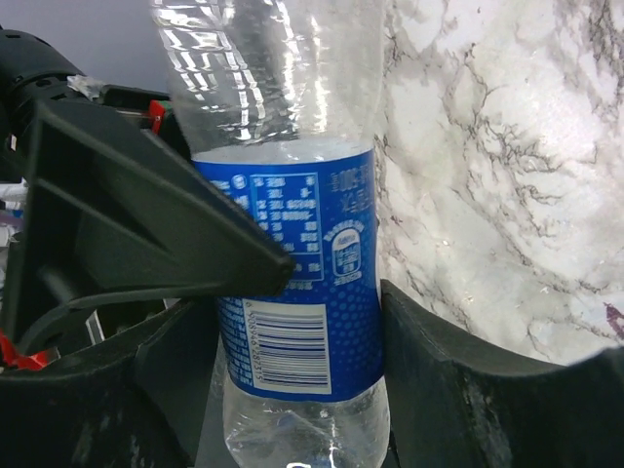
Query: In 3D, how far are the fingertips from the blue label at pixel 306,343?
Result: roughly 4.2 cm
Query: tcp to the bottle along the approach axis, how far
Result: Estimated 1.4 cm.
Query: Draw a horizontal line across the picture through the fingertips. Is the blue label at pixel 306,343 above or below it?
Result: The blue label at pixel 306,343 appears below the fingertips in the picture.
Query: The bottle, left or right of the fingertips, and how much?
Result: 0.4 cm to the left, more or less.
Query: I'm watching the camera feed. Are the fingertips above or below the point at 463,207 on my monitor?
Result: In the picture, the fingertips are below the point at 463,207.
